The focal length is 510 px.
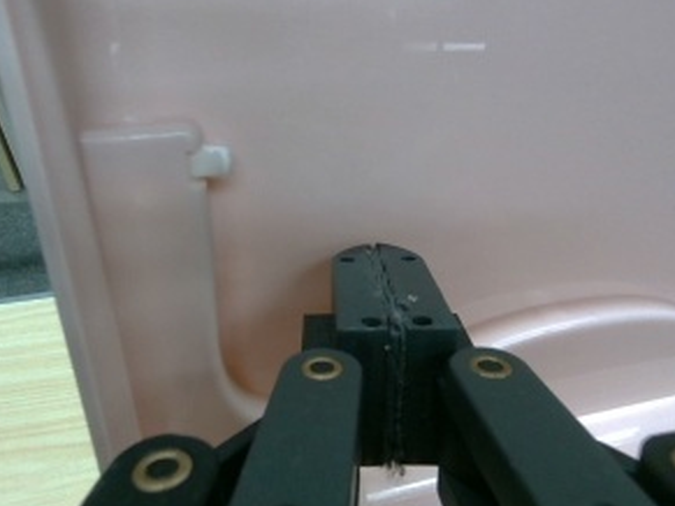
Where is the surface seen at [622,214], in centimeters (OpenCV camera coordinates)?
(9.0, -1.2, 15.9)

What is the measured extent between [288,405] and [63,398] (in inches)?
10.16

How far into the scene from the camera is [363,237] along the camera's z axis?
132 millimetres

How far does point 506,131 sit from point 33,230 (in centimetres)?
142.3

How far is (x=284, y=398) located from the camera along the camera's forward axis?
64 mm

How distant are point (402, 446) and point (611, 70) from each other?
109 mm

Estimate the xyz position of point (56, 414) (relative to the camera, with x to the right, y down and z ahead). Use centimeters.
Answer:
(-14.8, 8.5, 26.2)

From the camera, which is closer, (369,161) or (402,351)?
(402,351)

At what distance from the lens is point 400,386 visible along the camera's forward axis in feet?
0.266

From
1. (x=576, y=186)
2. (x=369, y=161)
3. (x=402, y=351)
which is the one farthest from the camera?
(x=576, y=186)

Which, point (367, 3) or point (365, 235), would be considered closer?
point (367, 3)

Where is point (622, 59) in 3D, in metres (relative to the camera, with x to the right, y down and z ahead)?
(0.073, -0.050, 0.129)

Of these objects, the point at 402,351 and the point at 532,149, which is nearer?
the point at 402,351

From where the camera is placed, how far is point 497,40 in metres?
0.115

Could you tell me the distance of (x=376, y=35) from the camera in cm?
10.5

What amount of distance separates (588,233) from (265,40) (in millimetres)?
117

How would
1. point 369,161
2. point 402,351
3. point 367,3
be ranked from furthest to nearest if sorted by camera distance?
point 369,161 → point 367,3 → point 402,351

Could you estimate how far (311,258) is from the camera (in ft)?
0.422

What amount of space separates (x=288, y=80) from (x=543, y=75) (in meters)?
0.065

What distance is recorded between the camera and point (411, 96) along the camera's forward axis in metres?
0.116

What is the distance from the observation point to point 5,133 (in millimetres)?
1309

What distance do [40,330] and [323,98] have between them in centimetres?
27.4

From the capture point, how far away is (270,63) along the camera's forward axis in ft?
0.324
